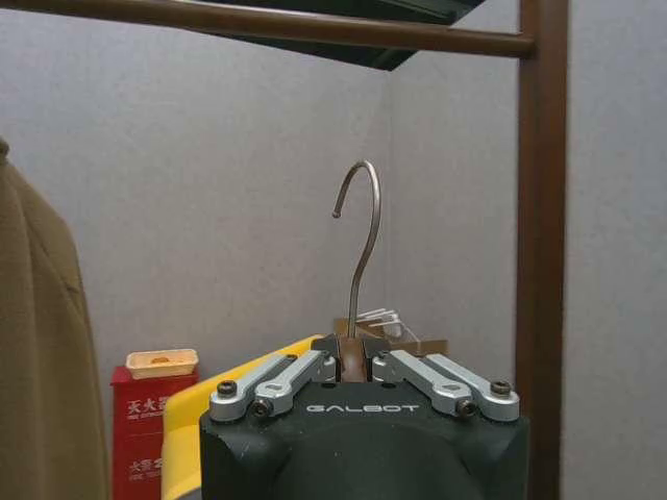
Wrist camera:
Question: does point 218,343 sit further than 0.87 m away from the lens
1. No
2. Yes
Answer: 2. Yes

Question: From where this photo was taken, how far away is point 326,231?
1. 0.53 m
2. 2.19 m
3. 1.08 m
Answer: 2. 2.19 m

Question: Find the depth of point 623,279.
1. 1.02 m
2. 0.52 m
Answer: 1. 1.02 m

Question: Depth order question: does point 623,358 come after point 288,302 going away from the camera?
1. Yes
2. No
Answer: 2. No

